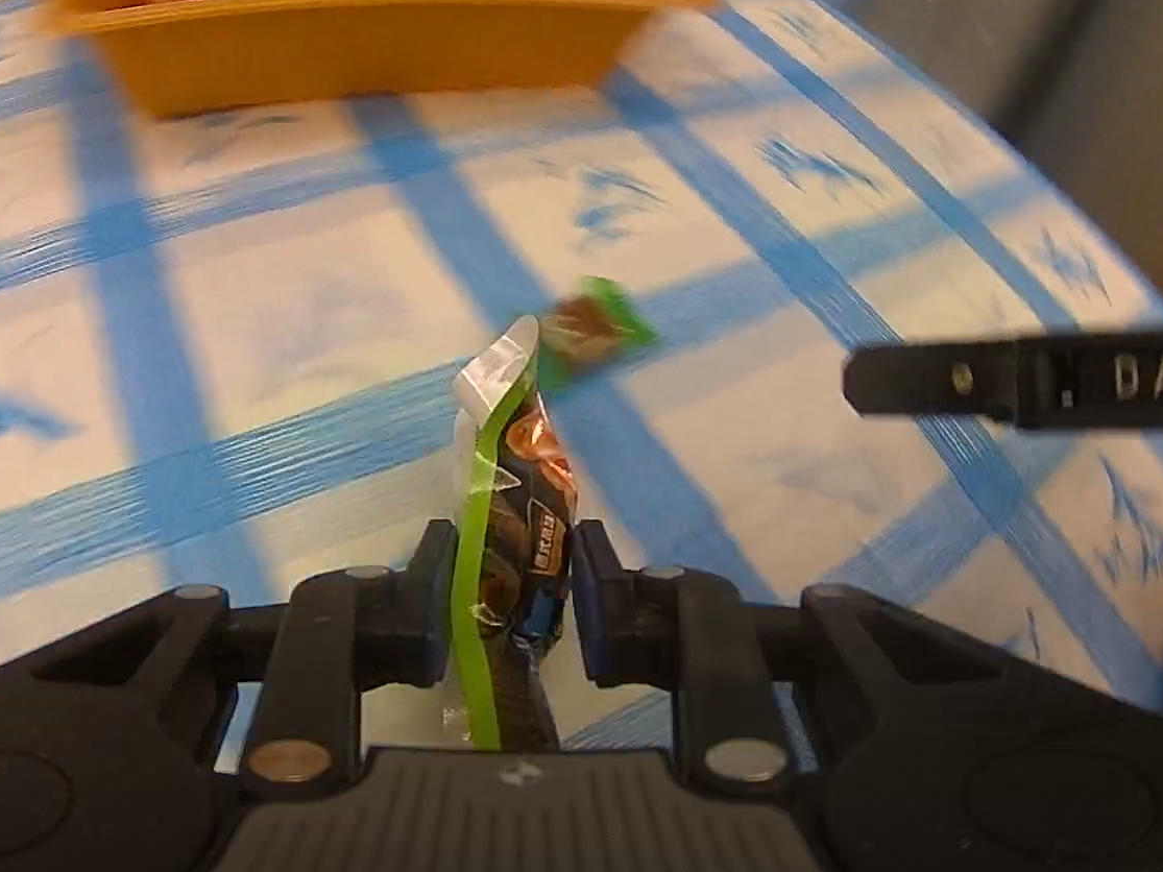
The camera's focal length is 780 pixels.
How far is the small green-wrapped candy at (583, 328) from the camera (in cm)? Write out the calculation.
Physical span: about 2.5 cm
Edges: (569, 297), (601, 366)
Span in pixels = sqrt((601 - 569)^2 + (366 - 297)^2) = 76 px
Distance from the camera = focal length * physical span / span in pixels = 780 * 2.5 / 76 = 25.7 cm
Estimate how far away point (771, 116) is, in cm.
36.1
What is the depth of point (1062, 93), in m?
1.00
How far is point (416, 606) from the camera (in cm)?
9.9
